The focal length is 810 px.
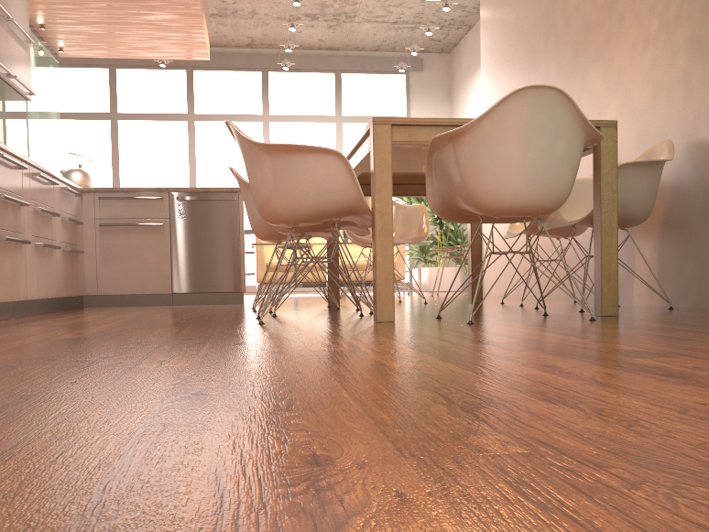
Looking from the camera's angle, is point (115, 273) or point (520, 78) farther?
point (520, 78)

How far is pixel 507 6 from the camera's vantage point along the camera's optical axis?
274 inches

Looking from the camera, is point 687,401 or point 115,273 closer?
point 687,401

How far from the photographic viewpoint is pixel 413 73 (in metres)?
11.7

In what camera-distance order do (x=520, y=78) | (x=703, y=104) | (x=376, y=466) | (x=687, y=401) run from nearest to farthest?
1. (x=376, y=466)
2. (x=687, y=401)
3. (x=703, y=104)
4. (x=520, y=78)

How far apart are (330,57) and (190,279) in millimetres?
6176

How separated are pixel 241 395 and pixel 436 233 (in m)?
9.54

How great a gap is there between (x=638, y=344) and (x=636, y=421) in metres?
1.09

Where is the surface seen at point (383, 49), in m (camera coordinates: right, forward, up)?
(0.41, 11.58, 3.03)

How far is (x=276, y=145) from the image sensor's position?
323 centimetres

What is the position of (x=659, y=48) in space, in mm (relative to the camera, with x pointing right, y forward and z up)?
(1648, 4410, 1175)

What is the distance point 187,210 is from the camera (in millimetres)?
6229

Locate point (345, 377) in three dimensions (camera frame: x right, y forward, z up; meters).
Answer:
(-0.02, 1.41, -0.20)

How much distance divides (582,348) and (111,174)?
10127 mm

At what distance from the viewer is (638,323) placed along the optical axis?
280cm

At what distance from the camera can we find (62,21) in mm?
7736

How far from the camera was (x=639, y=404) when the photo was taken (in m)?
1.05

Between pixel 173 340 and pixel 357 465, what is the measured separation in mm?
1796

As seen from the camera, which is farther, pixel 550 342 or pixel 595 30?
pixel 595 30

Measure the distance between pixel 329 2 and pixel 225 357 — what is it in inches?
332

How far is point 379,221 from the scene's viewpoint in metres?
3.22

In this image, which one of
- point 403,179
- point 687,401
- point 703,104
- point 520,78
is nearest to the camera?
point 687,401

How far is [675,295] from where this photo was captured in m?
4.22
